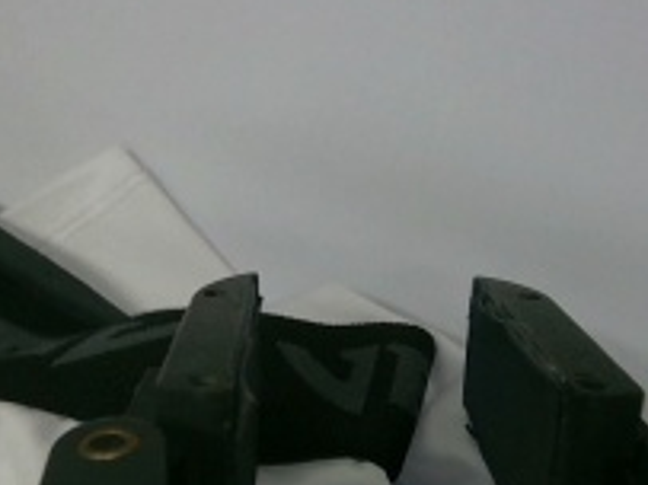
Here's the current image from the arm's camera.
If I'm looking through this camera, how far away is pixel 20,164? Roughly is fine.
Answer: 0.18 metres, roughly.
What's the depth of pixel 445,100 in this frame? Roughly is fine.
Answer: Close to 0.18 metres.
How much extra distance from the camera does pixel 266,279 have compared with pixel 276,330? Roughly is fine.
Answer: 0.04 metres.
How far from the camera would you say pixel 378,400 is? Roughly is fine.
Answer: Estimated at 0.11 metres.
